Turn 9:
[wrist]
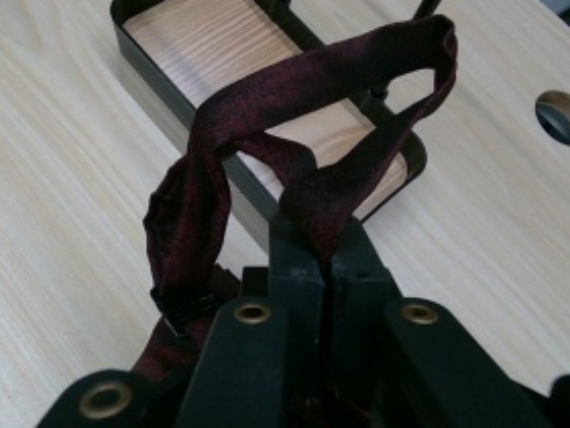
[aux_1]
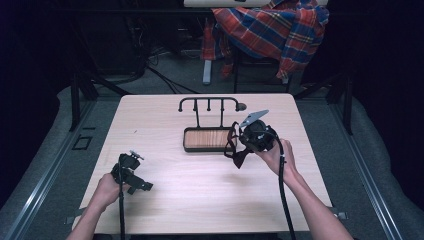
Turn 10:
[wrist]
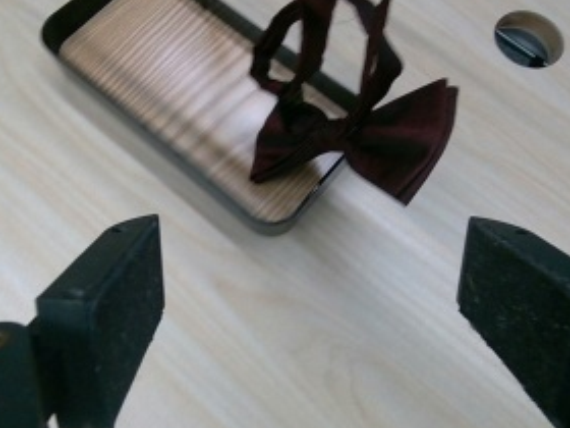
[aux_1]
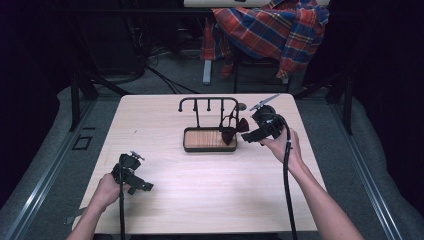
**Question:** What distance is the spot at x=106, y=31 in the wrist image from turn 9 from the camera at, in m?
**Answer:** About 0.291 metres from the camera.

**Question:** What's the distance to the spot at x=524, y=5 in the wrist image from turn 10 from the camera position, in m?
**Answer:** Estimated at 0.330 metres.

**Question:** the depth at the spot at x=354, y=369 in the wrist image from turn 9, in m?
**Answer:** The camera is 0.083 metres from the spot at x=354, y=369 in the wrist image from turn 9.

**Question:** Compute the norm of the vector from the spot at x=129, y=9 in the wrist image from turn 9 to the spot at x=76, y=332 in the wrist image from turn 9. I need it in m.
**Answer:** Approximately 0.200 metres.

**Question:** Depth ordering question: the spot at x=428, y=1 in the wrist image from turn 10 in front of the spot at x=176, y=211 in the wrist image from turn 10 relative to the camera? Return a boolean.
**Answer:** False

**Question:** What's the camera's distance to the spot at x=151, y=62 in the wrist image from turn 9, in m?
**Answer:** It's 0.256 metres away.

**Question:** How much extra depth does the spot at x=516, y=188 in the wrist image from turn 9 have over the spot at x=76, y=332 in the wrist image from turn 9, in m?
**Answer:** 0.085 metres, approximately.

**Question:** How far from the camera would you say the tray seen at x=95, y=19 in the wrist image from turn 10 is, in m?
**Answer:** 0.299 metres.

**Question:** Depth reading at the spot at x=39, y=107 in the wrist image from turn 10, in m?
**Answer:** 0.288 metres from the camera.

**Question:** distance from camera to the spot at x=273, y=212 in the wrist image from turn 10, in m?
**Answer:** 0.266 metres or so.

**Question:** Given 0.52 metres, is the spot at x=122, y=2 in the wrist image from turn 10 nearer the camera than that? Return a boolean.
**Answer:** True

